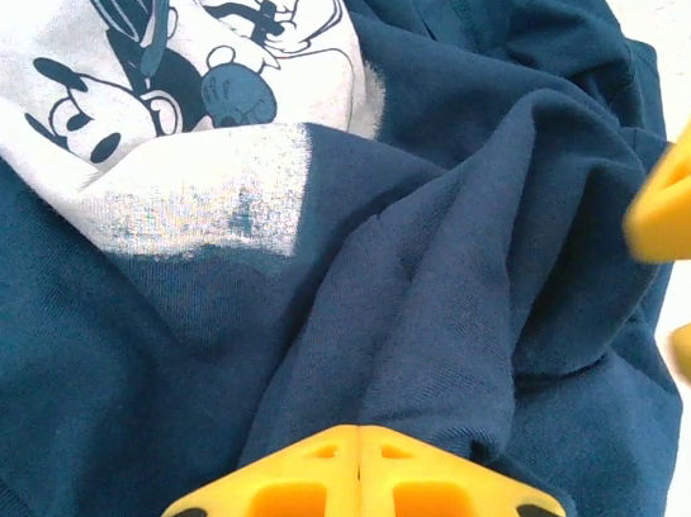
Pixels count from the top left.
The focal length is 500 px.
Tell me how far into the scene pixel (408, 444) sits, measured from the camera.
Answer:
Seen from the camera, pixel (408, 444) lies at a depth of 81 millimeters.
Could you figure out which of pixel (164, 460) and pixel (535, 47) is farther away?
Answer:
Of pixel (164, 460) and pixel (535, 47), the one with the larger depth is pixel (535, 47).
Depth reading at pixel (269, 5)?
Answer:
In camera coordinates, pixel (269, 5) has a depth of 175 millimeters.
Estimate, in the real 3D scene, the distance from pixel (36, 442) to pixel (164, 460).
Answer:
The distance from pixel (36, 442) to pixel (164, 460) is 30 millimeters.
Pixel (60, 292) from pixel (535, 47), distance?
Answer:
The real-world distance between pixel (60, 292) and pixel (535, 47) is approximately 190 millimeters.
